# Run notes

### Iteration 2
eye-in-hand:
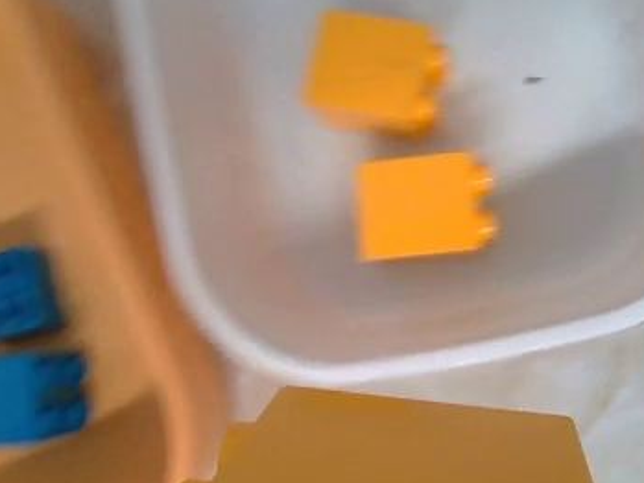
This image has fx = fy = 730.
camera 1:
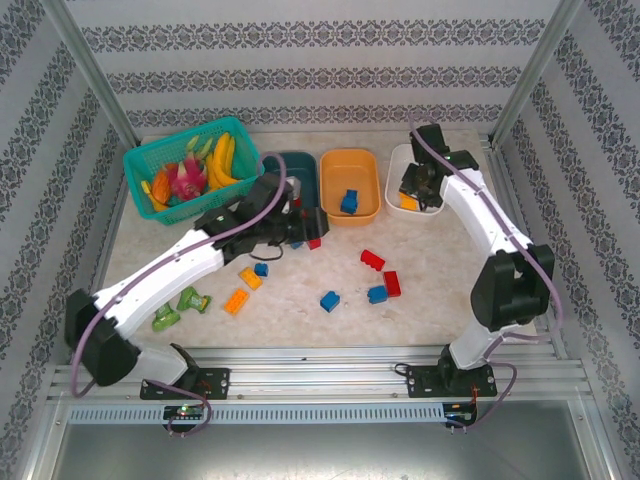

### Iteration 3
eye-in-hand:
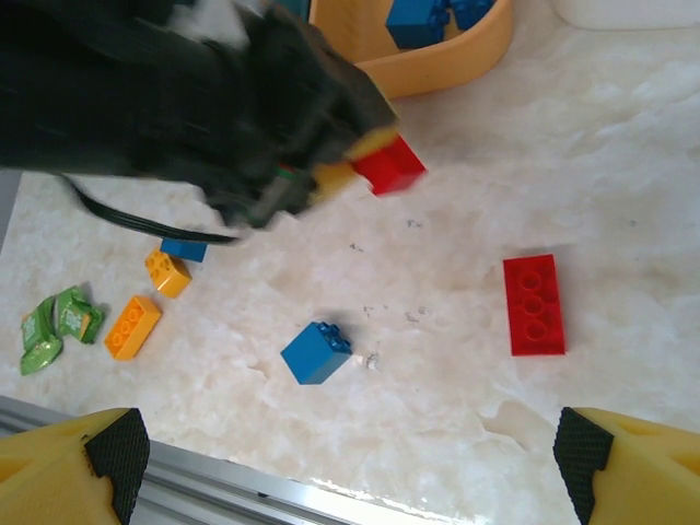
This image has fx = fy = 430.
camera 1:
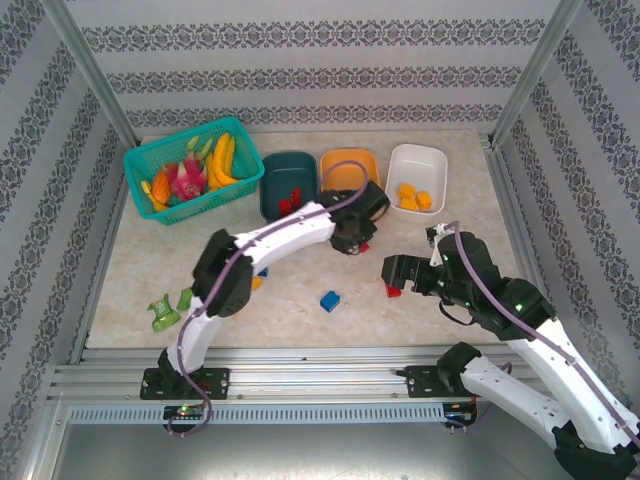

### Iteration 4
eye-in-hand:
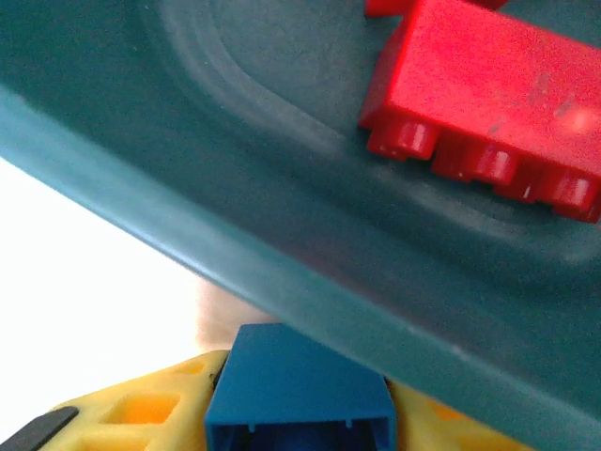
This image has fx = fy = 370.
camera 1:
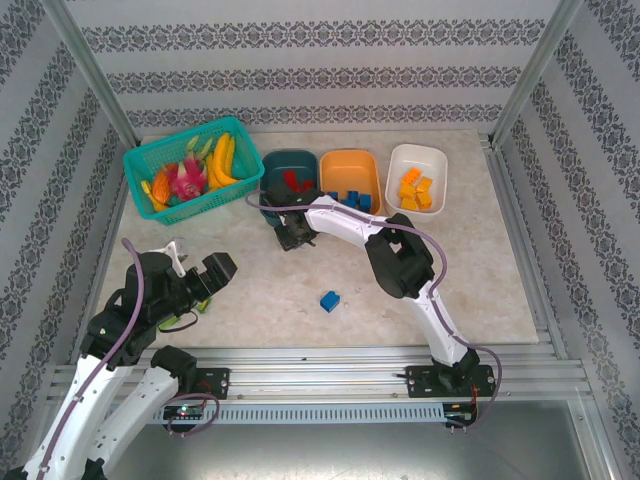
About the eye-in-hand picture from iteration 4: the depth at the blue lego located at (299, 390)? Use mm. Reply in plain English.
I'd estimate 68 mm.
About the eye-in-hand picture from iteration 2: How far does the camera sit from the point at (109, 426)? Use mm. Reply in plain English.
283 mm or so.
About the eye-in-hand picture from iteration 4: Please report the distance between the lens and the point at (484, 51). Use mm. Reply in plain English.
The depth is 62 mm.
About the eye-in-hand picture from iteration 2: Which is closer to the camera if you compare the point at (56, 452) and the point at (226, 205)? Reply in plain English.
It looks like the point at (226, 205) is nearer.
